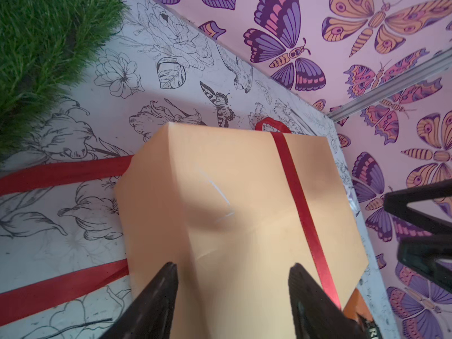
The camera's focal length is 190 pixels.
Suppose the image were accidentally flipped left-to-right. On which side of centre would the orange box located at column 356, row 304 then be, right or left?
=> left
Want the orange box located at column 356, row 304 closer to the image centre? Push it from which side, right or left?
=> right
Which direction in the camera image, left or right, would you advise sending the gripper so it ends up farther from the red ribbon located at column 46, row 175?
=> right
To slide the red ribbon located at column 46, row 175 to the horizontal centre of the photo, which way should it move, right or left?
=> right
